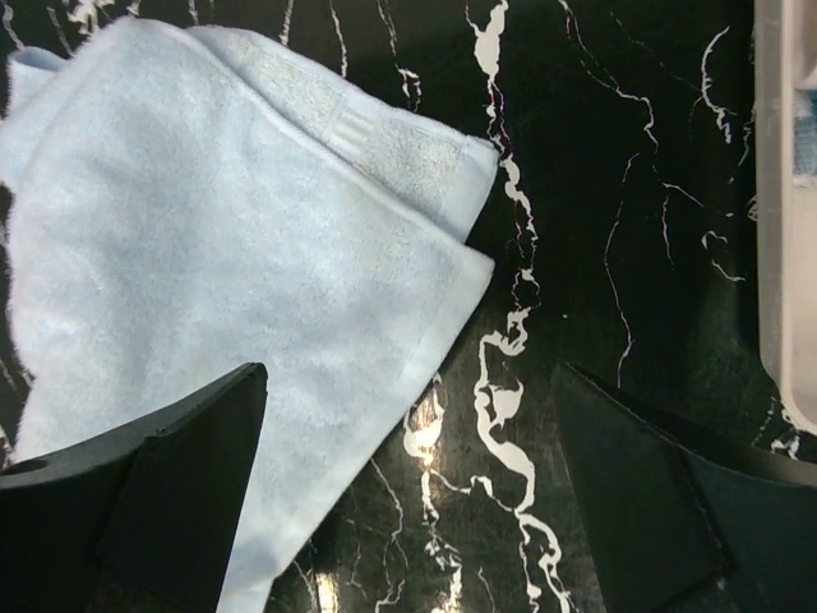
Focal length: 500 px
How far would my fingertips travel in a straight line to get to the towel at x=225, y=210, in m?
0.140 m
